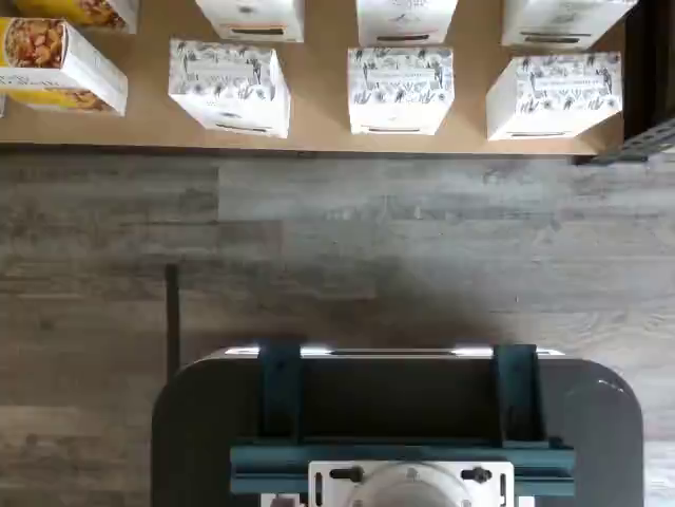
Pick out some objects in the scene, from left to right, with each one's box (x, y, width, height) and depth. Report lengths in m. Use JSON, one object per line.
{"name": "yellow food box", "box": [0, 17, 128, 98], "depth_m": 0.725}
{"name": "white floral box", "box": [169, 39, 122, 99], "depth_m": 0.735}
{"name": "white floral box", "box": [348, 48, 107, 87], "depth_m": 0.734}
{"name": "white floral box", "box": [486, 53, 136, 87], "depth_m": 0.724}

